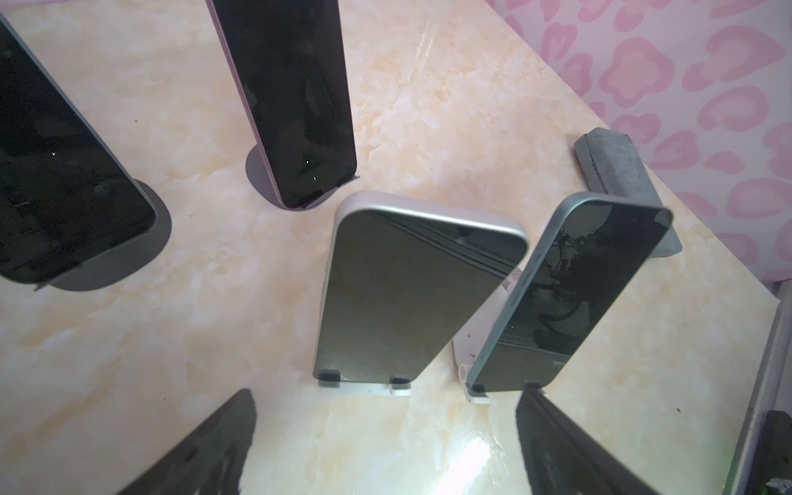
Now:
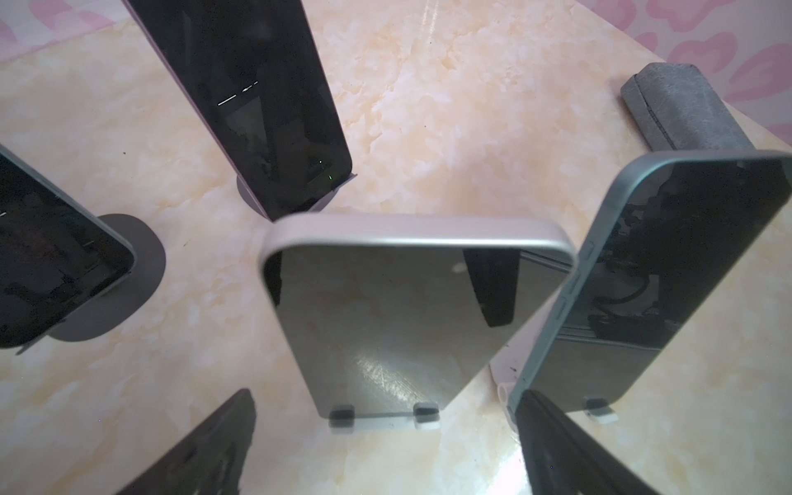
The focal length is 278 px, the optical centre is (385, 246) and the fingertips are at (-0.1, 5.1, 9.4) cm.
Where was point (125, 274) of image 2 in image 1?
[144, 232]
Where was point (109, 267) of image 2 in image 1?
[131, 223]
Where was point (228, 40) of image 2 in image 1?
[281, 47]
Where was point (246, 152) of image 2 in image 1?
[272, 141]
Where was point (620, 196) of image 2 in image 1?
[560, 218]
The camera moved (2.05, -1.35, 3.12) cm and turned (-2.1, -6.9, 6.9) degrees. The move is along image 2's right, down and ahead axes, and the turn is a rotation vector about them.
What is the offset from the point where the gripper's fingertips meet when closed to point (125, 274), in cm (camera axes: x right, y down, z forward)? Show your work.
Same point in image 1: (144, 232)
Lens distortion: small
With the camera's turn undone = (144, 232) rotated by (2.1, 6.9, -6.9) degrees = (197, 248)
Parallax in x = 197 - 125 = 72 px
Pixels from centre = 197 - 385 = -188 px
Depth = (focal length * move right - pixels from centre * move ahead) / parallax = (278 * 2.05 - (-188) * 3.12) / 72 = (569.9 - (-586.56)) / 72 = 1156.46 / 72 = 16.1 cm
Right of the camera = (x - centre x) * depth / focal length = (125 - 385) * 16.1 / 278 = -15.1 cm
Down from the camera = (y - centre y) * depth / focal length = (274 - 246) * 16.1 / 278 = 1.6 cm
From the fingertips = (right, down, depth) - fingertips = (-15.1, 1.6, 16.1) - (-0.1, 5.1, 9.4) = (-15.0, -3.5, 6.7) cm
Would the fingertips close on that exact spot? no
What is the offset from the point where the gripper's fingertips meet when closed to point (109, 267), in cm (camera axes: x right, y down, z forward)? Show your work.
Same point in image 1: (131, 223)
Lens distortion: small
With the camera's turn undone = (131, 223) rotated by (2.1, 6.9, -6.9) degrees = (185, 241)
Parallax in x = 185 - 109 = 76 px
Pixels from centre = 185 - 385 = -200 px
Depth = (focal length * move right - pixels from centre * move ahead) / parallax = (278 * 2.05 - (-200) * 3.12) / 76 = (569.9 - (-624)) / 76 = 1193.9 / 76 = 15.7 cm
Right of the camera = (x - centre x) * depth / focal length = (109 - 385) * 15.7 / 278 = -15.6 cm
Down from the camera = (y - centre y) * depth / focal length = (267 - 246) * 15.7 / 278 = 1.2 cm
From the fingertips = (right, down, depth) - fingertips = (-15.6, 1.2, 15.7) - (-0.1, 5.1, 9.4) = (-15.5, -3.9, 6.3) cm
Would the fingertips close on that exact spot? no
